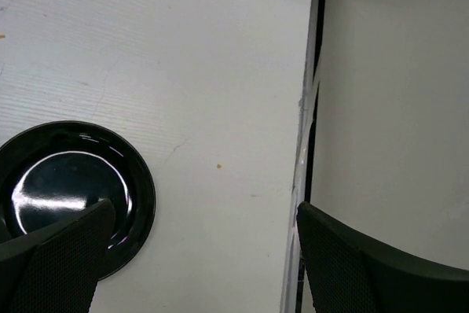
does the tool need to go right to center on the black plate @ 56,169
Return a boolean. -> false
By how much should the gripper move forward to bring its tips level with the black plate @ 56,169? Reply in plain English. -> The along-axis distance from the fingertips to the black plate @ 56,169 works out to 101 millimetres.
